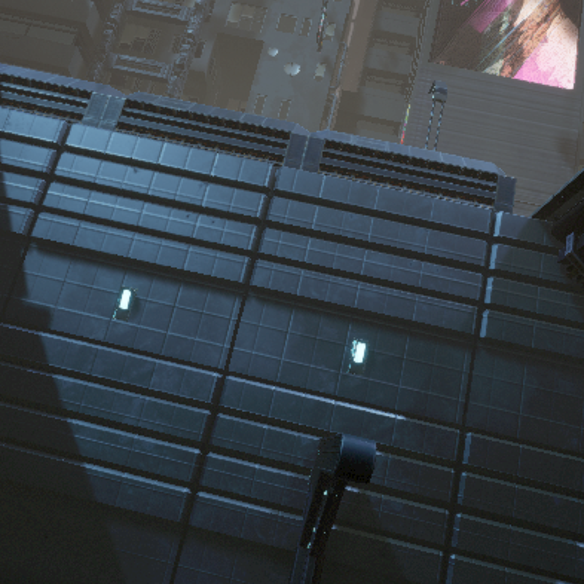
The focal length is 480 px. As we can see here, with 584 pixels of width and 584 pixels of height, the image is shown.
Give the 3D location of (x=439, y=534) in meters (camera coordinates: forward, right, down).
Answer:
(10.57, 3.36, 5.58)

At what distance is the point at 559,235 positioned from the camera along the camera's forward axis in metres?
13.0

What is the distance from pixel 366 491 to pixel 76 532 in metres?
6.86

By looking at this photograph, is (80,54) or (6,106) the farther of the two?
(80,54)

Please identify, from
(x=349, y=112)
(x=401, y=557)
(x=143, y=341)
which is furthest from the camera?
(x=349, y=112)

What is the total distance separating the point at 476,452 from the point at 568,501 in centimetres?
231

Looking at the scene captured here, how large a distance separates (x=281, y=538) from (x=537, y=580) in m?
5.79

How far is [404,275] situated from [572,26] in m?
29.4

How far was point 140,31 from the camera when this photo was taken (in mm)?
30803

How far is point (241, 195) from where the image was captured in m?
13.1

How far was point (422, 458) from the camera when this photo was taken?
11.3 metres

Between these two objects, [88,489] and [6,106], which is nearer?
[88,489]

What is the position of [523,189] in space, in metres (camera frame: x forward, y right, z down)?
(26.69, 12.15, -5.22)

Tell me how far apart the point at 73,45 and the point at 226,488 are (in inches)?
1016

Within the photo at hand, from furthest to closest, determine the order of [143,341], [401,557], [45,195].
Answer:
1. [45,195]
2. [143,341]
3. [401,557]

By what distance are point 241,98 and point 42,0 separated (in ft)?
42.6

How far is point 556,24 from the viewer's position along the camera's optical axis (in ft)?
140

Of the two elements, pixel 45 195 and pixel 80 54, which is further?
pixel 80 54

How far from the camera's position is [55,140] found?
13.4 m

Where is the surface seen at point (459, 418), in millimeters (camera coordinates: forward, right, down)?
(11697, 4105, 3156)

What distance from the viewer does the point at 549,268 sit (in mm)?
12910

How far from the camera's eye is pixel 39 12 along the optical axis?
2697cm

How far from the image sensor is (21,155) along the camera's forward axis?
518 inches
